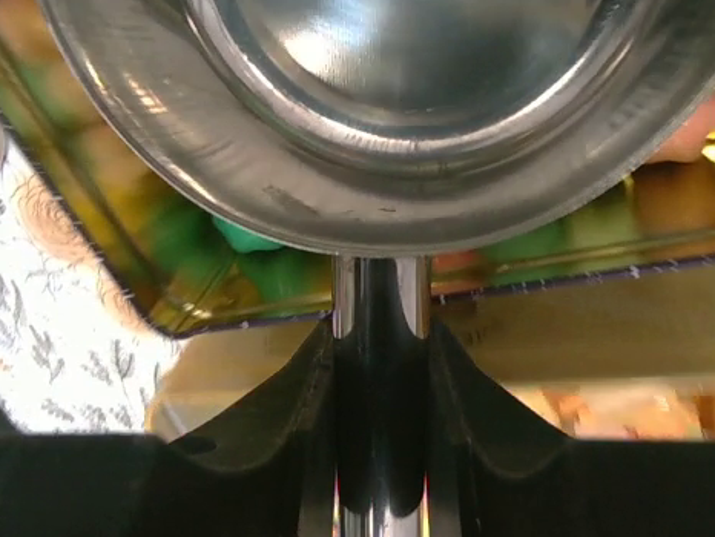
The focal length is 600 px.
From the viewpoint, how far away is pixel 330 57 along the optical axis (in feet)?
0.428

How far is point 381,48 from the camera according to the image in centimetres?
12.9

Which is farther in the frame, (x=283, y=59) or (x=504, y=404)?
(x=283, y=59)

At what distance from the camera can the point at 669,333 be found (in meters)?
0.139

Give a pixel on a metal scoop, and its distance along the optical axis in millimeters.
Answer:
[405,34], 128 millimeters

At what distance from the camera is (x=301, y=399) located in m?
0.093

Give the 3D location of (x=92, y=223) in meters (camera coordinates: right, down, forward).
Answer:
(-0.061, -0.011, 0.142)

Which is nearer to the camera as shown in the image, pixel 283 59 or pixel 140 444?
pixel 140 444

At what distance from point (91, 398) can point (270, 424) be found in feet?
0.784

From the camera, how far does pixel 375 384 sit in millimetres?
104

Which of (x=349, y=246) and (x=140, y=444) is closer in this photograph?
(x=140, y=444)

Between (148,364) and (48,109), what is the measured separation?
0.491ft

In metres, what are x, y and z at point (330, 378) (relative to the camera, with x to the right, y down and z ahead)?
(-0.004, 0.019, 0.103)

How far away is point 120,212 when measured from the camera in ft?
0.482

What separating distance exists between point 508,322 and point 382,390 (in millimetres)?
62

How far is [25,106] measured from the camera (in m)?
0.133

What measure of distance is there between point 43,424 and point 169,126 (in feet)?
0.854

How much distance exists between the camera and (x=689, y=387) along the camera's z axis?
12.8 centimetres
